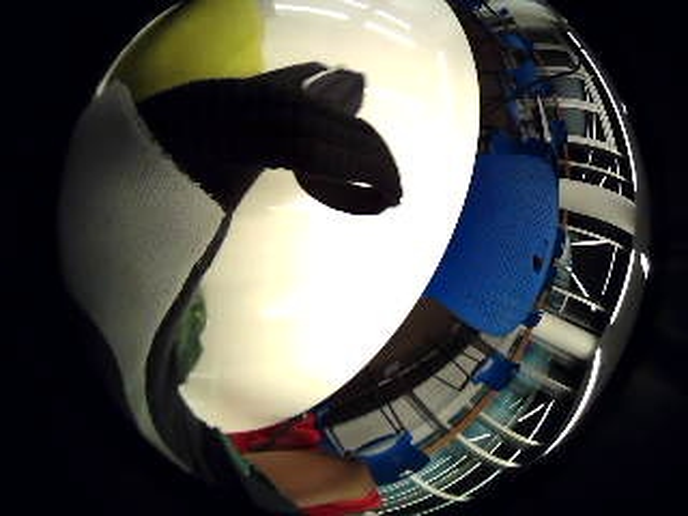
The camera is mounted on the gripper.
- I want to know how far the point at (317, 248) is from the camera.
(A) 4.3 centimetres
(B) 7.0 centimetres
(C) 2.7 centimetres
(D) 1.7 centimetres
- (B)
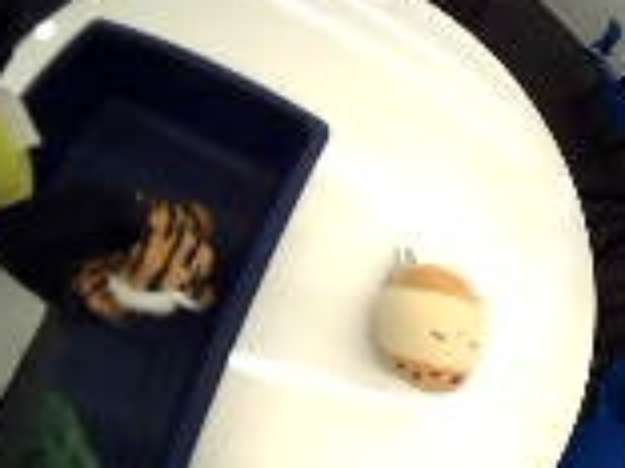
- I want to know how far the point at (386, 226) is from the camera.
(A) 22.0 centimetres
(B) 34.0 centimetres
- (B)
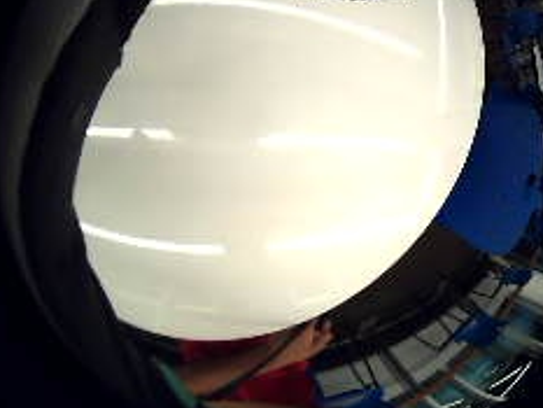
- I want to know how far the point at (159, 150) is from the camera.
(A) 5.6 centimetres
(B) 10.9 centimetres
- (B)
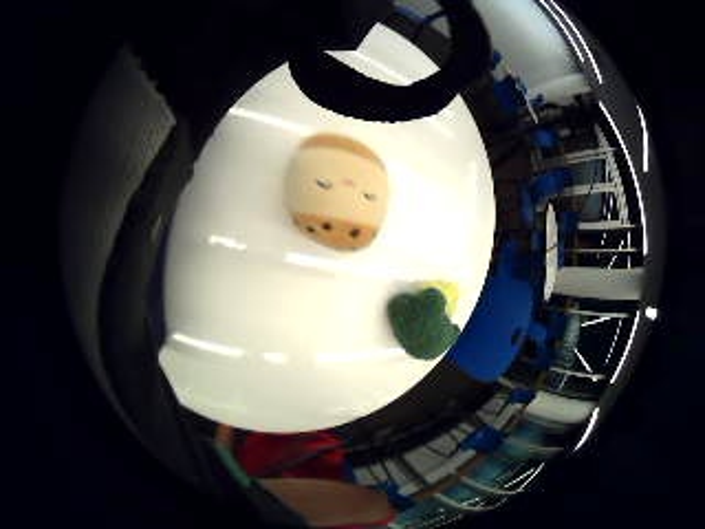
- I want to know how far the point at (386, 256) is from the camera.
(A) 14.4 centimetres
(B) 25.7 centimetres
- (B)
